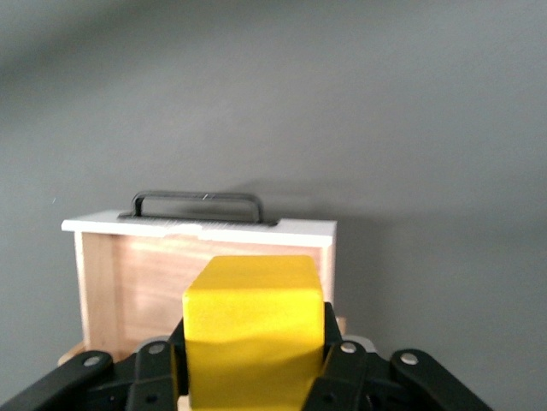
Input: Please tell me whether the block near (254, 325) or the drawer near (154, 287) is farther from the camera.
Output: The drawer.
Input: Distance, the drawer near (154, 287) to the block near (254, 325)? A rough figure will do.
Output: Roughly 38 cm.
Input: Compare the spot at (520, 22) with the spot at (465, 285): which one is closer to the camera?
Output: The spot at (520, 22).
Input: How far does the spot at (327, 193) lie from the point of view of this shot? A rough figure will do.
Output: Roughly 49 cm.
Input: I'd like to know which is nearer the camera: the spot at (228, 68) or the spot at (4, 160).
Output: The spot at (228, 68).
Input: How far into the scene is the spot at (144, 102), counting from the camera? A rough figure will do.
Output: Roughly 52 cm.
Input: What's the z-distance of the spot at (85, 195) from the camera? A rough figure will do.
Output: Roughly 58 cm.
